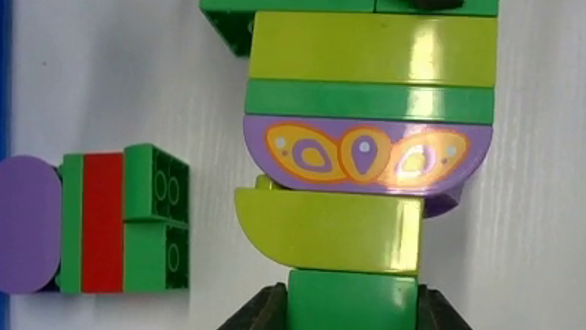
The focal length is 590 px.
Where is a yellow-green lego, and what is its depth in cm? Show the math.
Pixel: (421, 50)
Opposite edges: (254, 45), (496, 52)
Size in the image = √((496 - 254)² + (52 - 45)²) = 242 px
Physical size ≈ 6.2 cm
Distance from the camera = focal length × physical size / size in the image = 590 × 6.2 / 242 = 15.1 cm
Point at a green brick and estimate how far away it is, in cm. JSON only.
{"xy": [337, 311], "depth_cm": 13.9}
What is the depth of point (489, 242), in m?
0.286
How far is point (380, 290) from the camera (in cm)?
13.9
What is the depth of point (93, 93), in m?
0.296
